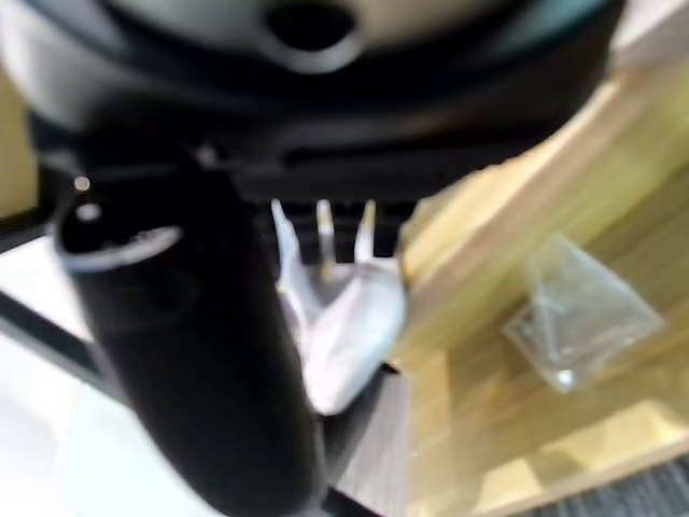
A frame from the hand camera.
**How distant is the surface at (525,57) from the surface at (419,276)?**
163 millimetres.

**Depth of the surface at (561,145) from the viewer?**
157 millimetres.

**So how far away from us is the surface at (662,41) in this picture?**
90 millimetres.

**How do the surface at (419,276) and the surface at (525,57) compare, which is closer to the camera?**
The surface at (525,57).

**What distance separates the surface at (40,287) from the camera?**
281 millimetres.

